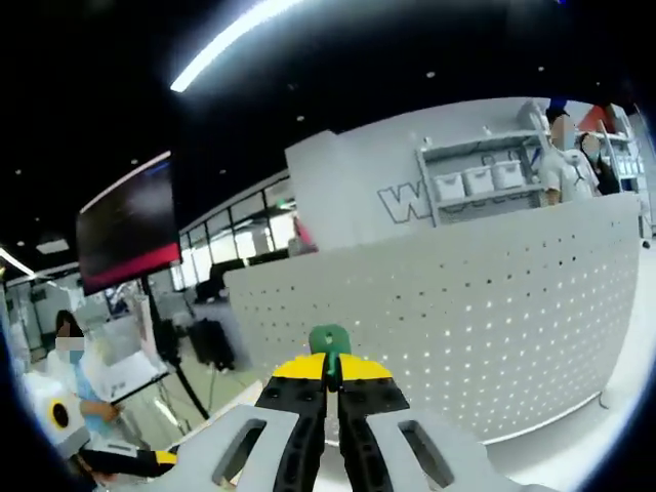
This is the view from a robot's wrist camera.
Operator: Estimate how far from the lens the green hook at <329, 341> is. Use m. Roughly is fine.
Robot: 0.12 meters
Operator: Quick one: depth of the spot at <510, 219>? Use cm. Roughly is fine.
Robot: 16 centimeters
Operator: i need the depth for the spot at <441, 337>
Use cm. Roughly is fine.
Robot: 21 centimeters
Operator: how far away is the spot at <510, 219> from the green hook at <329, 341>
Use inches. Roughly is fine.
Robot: 8 inches
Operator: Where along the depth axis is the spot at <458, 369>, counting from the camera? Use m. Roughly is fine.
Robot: 0.20 meters
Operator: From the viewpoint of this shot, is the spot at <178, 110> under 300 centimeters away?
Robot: yes
